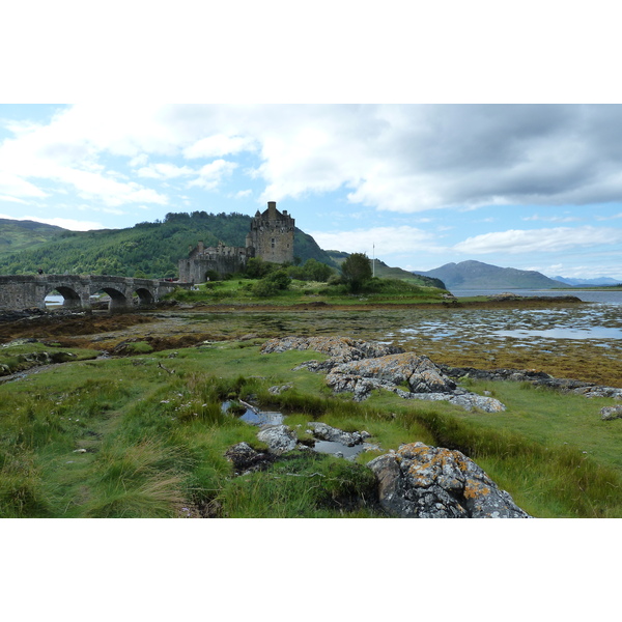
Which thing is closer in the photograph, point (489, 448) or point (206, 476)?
point (206, 476)

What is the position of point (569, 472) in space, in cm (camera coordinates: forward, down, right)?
(590, 277, 445)

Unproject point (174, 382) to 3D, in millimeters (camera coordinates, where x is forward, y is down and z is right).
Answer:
(11781, 2439, -4682)

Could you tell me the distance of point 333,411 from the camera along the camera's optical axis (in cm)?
947

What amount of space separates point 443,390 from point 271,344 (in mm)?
10170

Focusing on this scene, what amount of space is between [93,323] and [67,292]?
91.4 feet

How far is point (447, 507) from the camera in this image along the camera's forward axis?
4.80m

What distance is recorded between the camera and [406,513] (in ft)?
16.1

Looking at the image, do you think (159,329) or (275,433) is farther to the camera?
(159,329)

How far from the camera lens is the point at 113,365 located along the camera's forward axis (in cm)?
1523

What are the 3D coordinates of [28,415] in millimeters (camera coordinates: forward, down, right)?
(7703, 2340, -6344)

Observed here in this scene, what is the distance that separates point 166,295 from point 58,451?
7143 centimetres

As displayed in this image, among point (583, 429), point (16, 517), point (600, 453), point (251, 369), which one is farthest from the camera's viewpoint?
point (251, 369)

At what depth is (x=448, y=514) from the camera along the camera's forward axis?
4.80 meters

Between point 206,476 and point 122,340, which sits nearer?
point 206,476

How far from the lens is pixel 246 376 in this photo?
1306 cm

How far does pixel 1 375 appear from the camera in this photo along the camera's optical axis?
45.4 ft

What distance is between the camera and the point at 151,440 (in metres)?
6.60

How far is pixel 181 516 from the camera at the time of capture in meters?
4.50

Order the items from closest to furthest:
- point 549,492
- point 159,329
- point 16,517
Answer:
point 16,517 → point 549,492 → point 159,329

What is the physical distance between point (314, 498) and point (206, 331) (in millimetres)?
26922

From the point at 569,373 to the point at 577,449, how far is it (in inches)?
379

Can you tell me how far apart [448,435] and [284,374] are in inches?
269
